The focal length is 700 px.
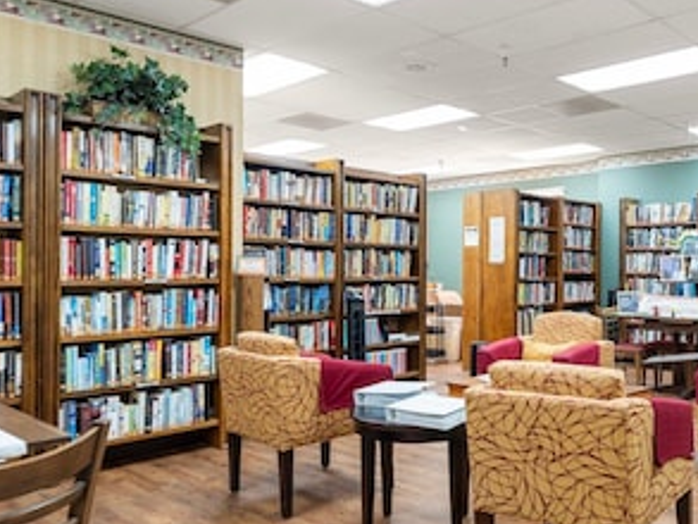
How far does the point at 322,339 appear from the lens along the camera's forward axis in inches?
242

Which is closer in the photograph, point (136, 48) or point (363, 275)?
point (136, 48)

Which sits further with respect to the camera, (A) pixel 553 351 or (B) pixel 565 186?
(B) pixel 565 186

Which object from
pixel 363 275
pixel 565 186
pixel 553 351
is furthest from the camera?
pixel 565 186

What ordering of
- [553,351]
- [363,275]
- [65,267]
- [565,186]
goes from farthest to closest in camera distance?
1. [565,186]
2. [363,275]
3. [553,351]
4. [65,267]

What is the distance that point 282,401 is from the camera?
3634mm

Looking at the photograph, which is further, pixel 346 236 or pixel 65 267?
pixel 346 236

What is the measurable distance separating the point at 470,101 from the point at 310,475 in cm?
405

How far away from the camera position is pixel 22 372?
14.4 ft

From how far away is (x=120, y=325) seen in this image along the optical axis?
476 cm

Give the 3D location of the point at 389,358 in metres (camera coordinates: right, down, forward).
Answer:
(0.43, 0.92, 6.71)

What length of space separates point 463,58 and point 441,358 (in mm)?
5288

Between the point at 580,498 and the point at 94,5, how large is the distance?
427cm

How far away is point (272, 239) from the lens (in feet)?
19.0

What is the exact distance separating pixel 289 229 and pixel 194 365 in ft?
4.77

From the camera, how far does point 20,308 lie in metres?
4.44

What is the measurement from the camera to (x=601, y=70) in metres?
5.53

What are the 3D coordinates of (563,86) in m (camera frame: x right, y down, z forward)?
(1.96, -1.59, 6.09)

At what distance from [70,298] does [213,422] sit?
1.26m

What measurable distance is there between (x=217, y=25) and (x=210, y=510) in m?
3.18

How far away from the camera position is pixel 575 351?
17.2 feet

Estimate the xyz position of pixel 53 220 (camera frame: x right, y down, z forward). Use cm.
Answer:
(-165, -24, 442)

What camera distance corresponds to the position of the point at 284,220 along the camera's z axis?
594 cm
